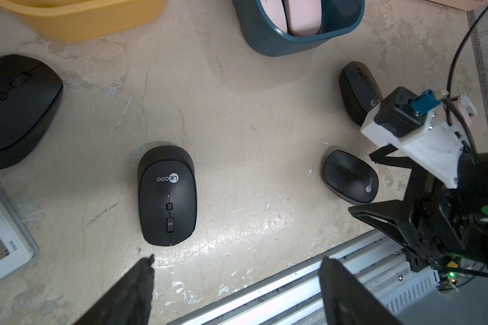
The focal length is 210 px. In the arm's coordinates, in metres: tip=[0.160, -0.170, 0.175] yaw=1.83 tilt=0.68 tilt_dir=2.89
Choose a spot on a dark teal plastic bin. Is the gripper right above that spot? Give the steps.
Dark teal plastic bin: at (276, 43)
Spot straight below the gripper: (194, 215)
Offset right in the image ≈ 0.086 m
Offset up in the image ≈ 0.181 m
Image right, in the arm's axes = (cos(yaw), sin(yaw)) = (cos(1.83), sin(1.83)) = (-0.256, 0.967)
Image up, in the arm's axes = (-sin(yaw), cos(yaw)) = (-0.967, -0.256)
Move = offset right · image right + offset up · image up = 0.086 · (-0.256, 0.967) + 0.181 · (-0.967, -0.256) = (-0.197, 0.037) m
Target = tip + move = (0.160, -0.170) + (-0.197, 0.037) = (-0.037, -0.133) m
Length of the move = √((-0.197)² + 0.037²) = 0.200 m
Lined up (within 0.02 m)? 0.200 ≥ 0.02, so no
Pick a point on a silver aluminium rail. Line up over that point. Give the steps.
Silver aluminium rail: at (276, 296)
Spot straight below the gripper: (194, 215)
Offset right in the image ≈ 0.110 m
Offset up in the image ≈ -0.108 m
Image right, in the arm's axes = (cos(yaw), sin(yaw)) = (cos(1.83), sin(1.83)) = (-0.256, 0.967)
Image up, in the arm's axes = (-sin(yaw), cos(yaw)) = (-0.967, -0.256)
Move = offset right · image right + offset up · image up = 0.110 · (-0.256, 0.967) + (-0.108) · (-0.967, -0.256) = (0.076, 0.134) m
Target = tip + move = (0.160, -0.170) + (0.076, 0.134) = (0.236, -0.036) m
Length of the move = √(0.076² + 0.134²) = 0.154 m
Lined up before moving (within 0.02 m)? 0.154 ≥ 0.02, so no
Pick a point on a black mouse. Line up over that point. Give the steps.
Black mouse: at (3, 112)
Spot straight below the gripper: (194, 215)
Offset right in the image ≈ -0.158 m
Offset up in the image ≈ 0.088 m
Image right, in the arm's axes = (cos(yaw), sin(yaw)) = (cos(1.83), sin(1.83)) = (-0.256, 0.967)
Image up, in the arm's axes = (-sin(yaw), cos(yaw)) = (-0.967, -0.256)
Move = offset right · image right + offset up · image up = -0.158 · (-0.256, 0.967) + 0.088 · (-0.967, -0.256) = (-0.045, -0.175) m
Target = tip + move = (0.160, -0.170) + (-0.045, -0.175) = (0.115, -0.345) m
Length of the move = √((-0.045)² + (-0.175)²) = 0.181 m
Lined up before moving (within 0.02 m)? 0.181 ≥ 0.02, so no
